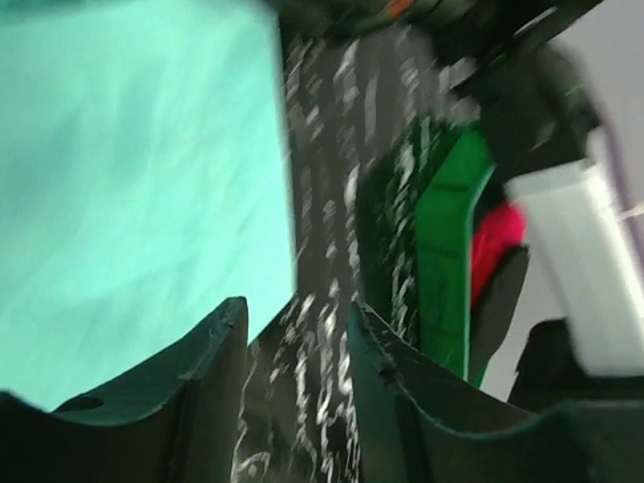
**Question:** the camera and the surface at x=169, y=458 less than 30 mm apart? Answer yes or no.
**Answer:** no

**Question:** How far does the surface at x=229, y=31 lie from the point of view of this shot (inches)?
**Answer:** 9.3 in

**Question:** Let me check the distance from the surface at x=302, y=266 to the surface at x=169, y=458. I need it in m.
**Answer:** 0.289 m

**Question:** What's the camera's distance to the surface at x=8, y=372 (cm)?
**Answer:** 16.5 cm

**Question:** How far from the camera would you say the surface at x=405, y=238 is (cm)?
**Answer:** 54.5 cm

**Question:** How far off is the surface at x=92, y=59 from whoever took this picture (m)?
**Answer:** 0.169 m

